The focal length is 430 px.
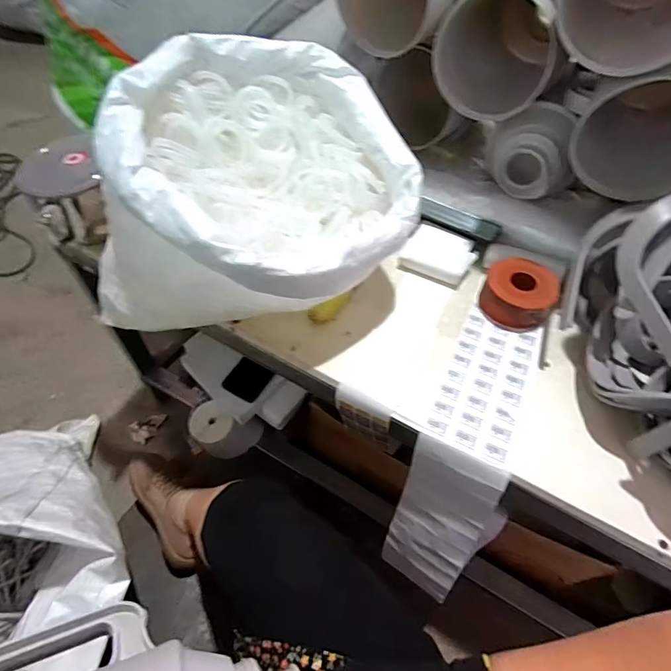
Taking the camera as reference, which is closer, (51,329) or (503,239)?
(503,239)

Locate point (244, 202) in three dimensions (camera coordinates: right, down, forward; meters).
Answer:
(-0.119, -0.174, 0.562)

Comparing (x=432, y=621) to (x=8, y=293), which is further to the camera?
(x=8, y=293)

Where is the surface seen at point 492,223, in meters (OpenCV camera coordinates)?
(0.245, -0.175, 0.672)

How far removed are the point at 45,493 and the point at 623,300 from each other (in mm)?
845

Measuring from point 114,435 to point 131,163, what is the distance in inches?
34.49

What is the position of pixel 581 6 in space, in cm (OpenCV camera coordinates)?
(37.5, -50.2, 65.5)

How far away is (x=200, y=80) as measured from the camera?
1.840ft

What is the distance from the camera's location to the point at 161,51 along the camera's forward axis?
21.06 inches

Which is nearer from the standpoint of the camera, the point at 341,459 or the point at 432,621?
the point at 432,621

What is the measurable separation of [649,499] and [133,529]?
854 millimetres

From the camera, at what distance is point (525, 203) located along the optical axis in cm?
70.2

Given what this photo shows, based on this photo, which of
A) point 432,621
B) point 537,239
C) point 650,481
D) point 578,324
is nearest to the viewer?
point 650,481

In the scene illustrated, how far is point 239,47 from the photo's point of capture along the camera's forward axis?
56.7cm

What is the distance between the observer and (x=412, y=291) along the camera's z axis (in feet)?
2.13

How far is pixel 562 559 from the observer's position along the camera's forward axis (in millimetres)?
796

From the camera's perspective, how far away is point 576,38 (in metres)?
0.68

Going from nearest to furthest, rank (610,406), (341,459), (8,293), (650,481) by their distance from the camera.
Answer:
1. (650,481)
2. (610,406)
3. (341,459)
4. (8,293)

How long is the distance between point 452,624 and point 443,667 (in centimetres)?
61.0

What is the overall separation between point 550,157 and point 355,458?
64.5 cm

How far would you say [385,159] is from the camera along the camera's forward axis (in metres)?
0.55

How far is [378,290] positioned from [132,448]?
82.7cm

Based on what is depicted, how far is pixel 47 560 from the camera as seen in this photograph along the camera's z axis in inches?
34.35
